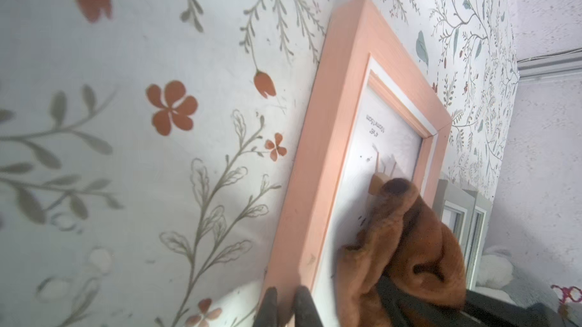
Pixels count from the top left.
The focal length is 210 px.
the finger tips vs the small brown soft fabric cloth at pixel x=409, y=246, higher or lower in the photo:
lower
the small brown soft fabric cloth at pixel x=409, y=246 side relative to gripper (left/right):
right
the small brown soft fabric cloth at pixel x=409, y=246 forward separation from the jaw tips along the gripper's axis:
32 millimeters
